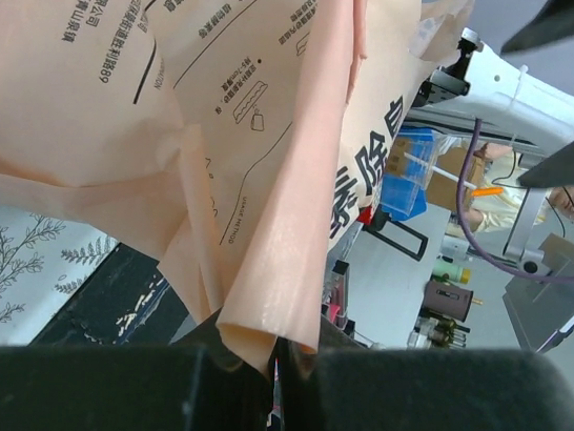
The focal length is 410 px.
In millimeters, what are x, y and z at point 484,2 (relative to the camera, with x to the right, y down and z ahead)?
(305, -329, 645)

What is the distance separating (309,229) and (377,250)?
2617 mm

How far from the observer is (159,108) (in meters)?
0.139

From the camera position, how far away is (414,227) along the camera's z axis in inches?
106.30

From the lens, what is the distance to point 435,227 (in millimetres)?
2721

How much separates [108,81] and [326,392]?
0.129 metres

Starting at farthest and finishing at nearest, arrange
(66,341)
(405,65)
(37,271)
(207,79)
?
(66,341) > (37,271) > (405,65) > (207,79)

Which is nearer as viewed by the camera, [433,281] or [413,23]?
[413,23]

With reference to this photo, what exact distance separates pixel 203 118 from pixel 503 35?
690 mm

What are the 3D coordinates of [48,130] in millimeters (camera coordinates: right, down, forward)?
(-77, -27, 130)

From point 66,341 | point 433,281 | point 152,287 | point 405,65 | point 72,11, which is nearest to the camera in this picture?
point 72,11

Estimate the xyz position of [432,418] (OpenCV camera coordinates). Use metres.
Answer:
(0.011, 0.015, 0.030)

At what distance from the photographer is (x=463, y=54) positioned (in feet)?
1.364

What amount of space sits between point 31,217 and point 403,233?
2501mm

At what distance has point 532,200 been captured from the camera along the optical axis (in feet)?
2.516

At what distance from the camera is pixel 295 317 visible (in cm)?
7.6

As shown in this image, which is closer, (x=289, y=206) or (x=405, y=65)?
(x=289, y=206)

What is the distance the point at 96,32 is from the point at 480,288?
2952 millimetres

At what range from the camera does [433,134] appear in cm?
79.8

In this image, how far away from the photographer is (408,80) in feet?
0.600

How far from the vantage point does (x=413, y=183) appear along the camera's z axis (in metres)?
0.828

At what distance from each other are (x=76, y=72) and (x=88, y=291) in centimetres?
16.4

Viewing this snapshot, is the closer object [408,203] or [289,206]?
[289,206]
